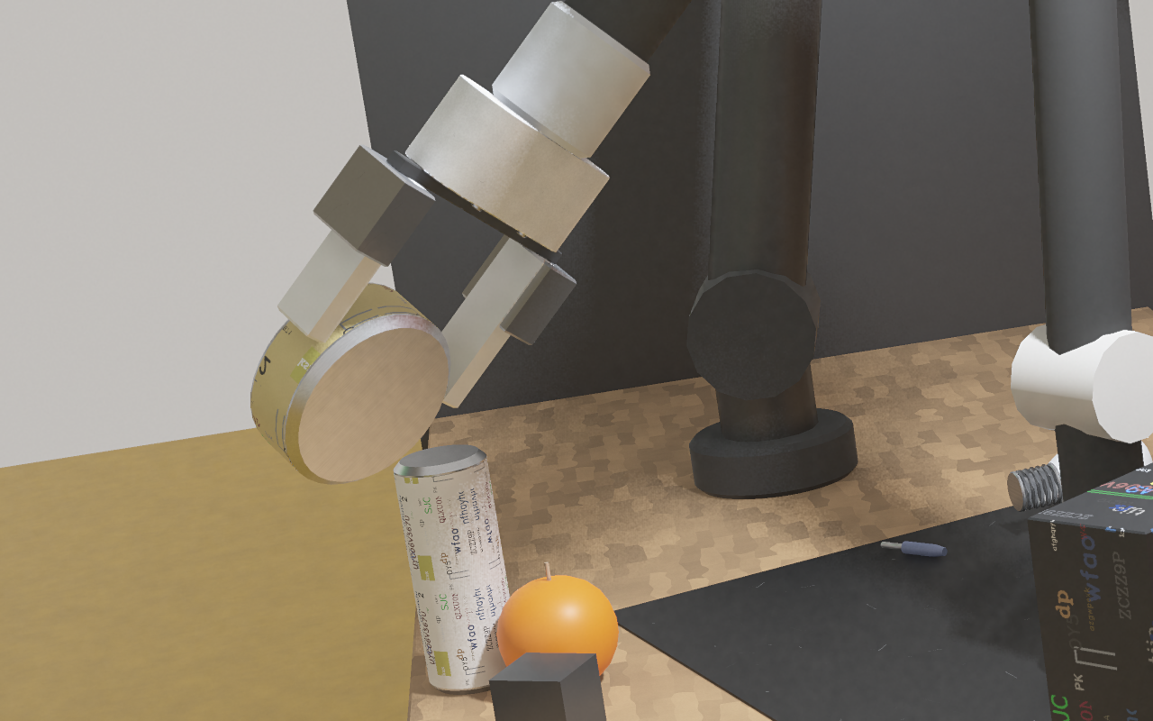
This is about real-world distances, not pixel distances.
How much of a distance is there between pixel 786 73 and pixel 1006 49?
1.479 feet

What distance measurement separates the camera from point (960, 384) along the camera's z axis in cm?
208.6

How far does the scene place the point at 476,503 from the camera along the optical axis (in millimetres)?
1521

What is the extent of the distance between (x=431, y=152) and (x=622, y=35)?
0.09 m

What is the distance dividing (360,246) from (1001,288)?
1221 millimetres

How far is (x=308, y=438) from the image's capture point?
1143 mm

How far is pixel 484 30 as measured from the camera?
86.08 inches

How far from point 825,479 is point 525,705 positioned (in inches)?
19.15

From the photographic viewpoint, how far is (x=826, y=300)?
2.24 meters

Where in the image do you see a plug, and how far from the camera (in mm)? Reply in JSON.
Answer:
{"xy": [917, 548], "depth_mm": 1660}

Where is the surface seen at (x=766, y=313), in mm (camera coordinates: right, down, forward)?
(127, -32, 1829)

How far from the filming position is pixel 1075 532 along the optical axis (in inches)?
44.64

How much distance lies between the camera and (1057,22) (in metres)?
1.35

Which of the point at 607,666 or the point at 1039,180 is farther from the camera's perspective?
the point at 607,666

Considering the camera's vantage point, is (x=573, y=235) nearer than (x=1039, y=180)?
No

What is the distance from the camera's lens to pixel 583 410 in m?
2.19

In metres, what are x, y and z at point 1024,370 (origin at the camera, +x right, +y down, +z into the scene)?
(0.229, 0.005, 1.396)

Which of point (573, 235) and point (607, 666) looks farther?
point (573, 235)
